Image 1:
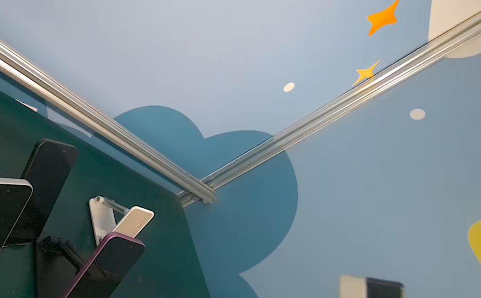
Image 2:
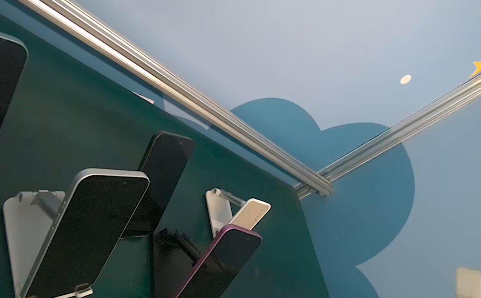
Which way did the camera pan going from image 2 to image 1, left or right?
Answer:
right
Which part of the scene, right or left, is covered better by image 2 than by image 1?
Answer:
left
